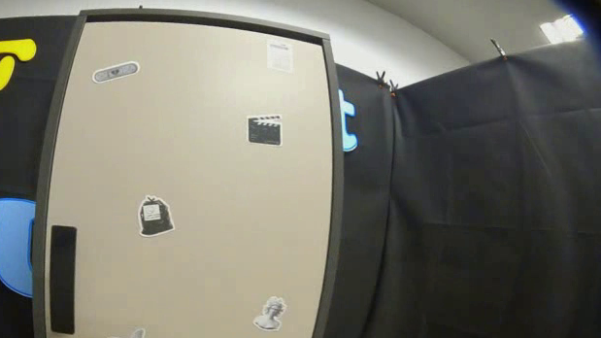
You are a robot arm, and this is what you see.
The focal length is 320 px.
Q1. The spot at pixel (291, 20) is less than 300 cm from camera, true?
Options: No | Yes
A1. Yes

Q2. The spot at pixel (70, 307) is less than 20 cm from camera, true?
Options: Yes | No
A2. No

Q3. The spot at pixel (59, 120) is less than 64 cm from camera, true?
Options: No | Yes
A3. Yes

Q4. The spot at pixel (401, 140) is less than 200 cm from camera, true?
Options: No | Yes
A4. Yes

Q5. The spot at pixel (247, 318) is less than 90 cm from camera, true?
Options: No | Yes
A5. Yes

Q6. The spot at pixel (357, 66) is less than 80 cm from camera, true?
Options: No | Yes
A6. No

